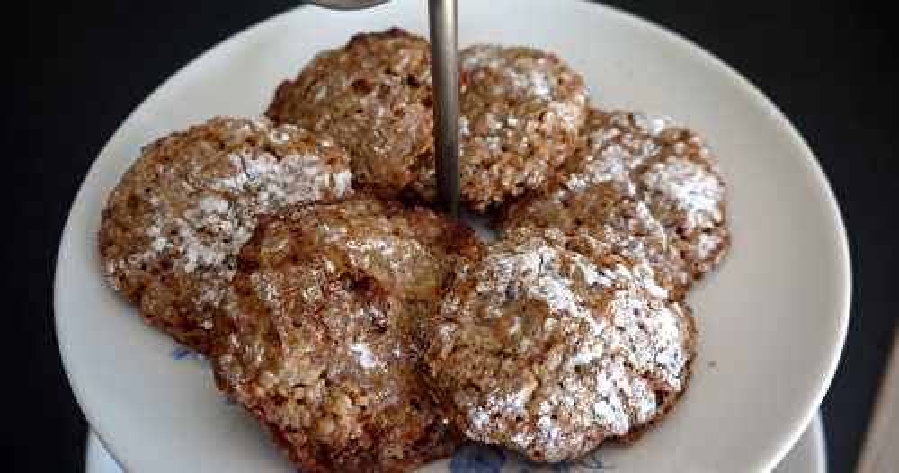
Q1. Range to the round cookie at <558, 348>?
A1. 41.2 centimetres

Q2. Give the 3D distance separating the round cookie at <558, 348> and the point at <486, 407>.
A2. 2.4 centimetres

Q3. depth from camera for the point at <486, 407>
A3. 40.6 centimetres

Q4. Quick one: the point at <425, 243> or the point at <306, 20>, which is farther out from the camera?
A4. The point at <306, 20>

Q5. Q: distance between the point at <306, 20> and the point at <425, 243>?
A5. 12.4 centimetres

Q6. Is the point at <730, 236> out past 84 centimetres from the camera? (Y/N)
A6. N

